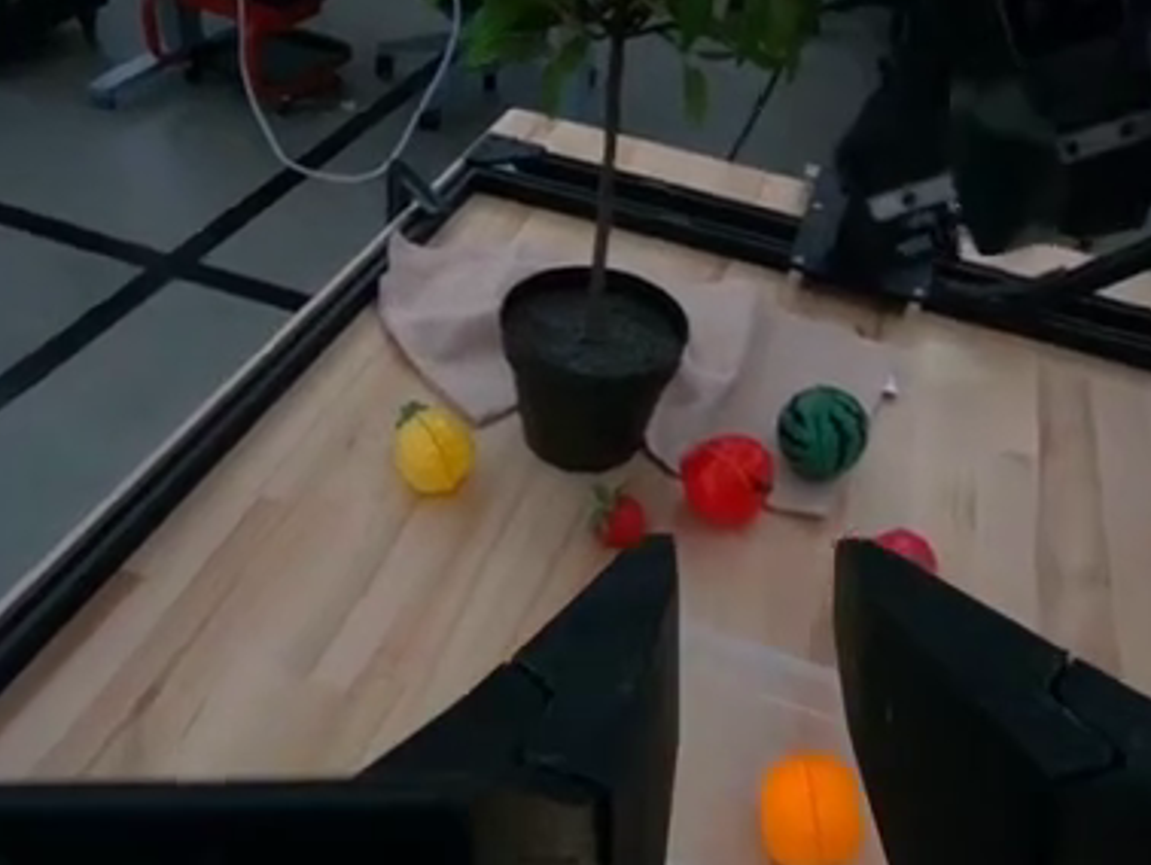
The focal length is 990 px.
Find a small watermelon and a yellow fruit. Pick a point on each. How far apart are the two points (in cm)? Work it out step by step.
Small watermelon: pixel (823, 430), depth ≈ 65.0 cm
Yellow fruit: pixel (436, 446), depth ≈ 60.8 cm
Gap in the image plane ≈ 24.5 cm
Depth gap = 65.0 - 60.8 = 4.2 cm
Total distance = sqrt(gap in the image plane^2 + depth gap^2) = sqrt(24.5^2 + 4.2^2) = 24.9 cm
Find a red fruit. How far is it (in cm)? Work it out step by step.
Pixel: (726, 476)
Edges: (726, 434), (726, 528)
Span in the image = 528 - 434 = 94 px
Actual span ≈ 5.9 cm
Depth = focal length * actual span / span in the image = 990 * 5.9 / 94 = 62.1 cm
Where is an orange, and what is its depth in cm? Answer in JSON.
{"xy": [808, 811], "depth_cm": 45.1}
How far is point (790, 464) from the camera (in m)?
0.687
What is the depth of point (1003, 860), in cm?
6.6
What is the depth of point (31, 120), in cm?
251.0
